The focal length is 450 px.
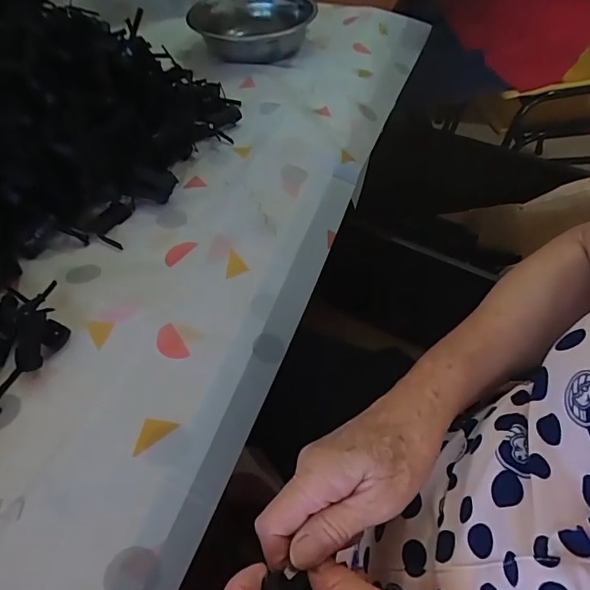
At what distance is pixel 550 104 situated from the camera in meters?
0.975

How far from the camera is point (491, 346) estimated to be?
11.62 inches

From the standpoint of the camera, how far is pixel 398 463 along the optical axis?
248 millimetres

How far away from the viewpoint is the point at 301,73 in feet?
2.215

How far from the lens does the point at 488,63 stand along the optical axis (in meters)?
0.899

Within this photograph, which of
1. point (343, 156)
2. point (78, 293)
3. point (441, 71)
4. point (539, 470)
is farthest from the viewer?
point (441, 71)

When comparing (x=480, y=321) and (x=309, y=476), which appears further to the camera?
(x=480, y=321)

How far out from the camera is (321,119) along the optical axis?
2.014 ft

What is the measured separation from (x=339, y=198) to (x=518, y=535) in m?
0.384

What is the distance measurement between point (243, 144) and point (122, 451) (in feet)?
1.295

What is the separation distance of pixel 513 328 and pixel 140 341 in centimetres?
29.6

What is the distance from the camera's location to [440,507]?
10.63 inches

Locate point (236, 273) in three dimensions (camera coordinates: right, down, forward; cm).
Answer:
(-5.6, -2.0, 43.6)

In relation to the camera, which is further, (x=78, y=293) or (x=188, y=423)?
(x=78, y=293)

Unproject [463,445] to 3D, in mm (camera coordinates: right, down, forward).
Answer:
(112, 101, 293)

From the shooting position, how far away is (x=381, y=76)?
0.710 m

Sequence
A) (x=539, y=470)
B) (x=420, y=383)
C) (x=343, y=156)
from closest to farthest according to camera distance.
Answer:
(x=539, y=470), (x=420, y=383), (x=343, y=156)

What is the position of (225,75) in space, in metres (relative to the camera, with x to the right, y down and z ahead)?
(-0.109, -0.346, 0.714)

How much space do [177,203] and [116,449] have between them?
28.1 cm

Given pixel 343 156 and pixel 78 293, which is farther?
pixel 343 156

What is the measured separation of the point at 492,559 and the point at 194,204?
42.7 cm

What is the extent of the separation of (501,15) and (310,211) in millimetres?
620

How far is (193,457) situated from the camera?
33.3 centimetres
